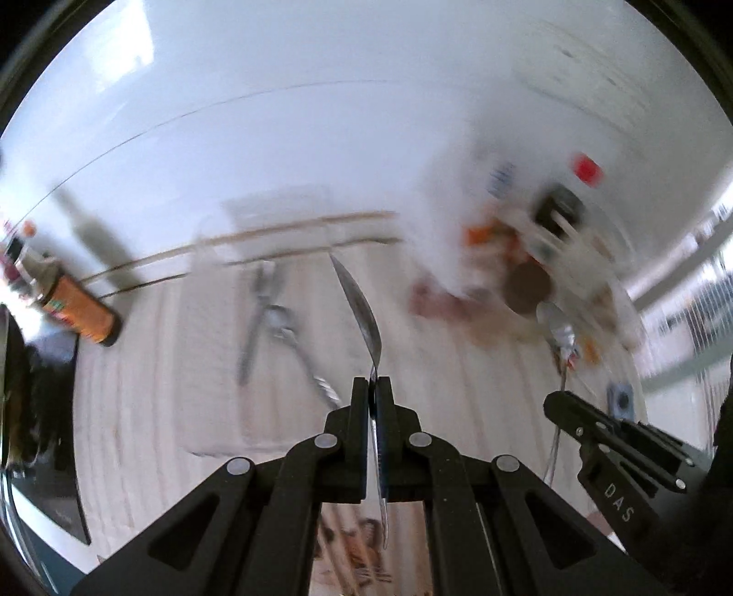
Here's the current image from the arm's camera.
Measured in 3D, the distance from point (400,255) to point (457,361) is 16 centimetres.
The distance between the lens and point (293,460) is 7 centimetres.
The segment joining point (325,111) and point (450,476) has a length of 26 centimetres.
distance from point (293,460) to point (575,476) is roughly 40 centimetres
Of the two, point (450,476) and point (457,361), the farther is point (457,361).
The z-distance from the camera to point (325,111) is 19 centimetres.
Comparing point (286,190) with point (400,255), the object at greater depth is point (400,255).
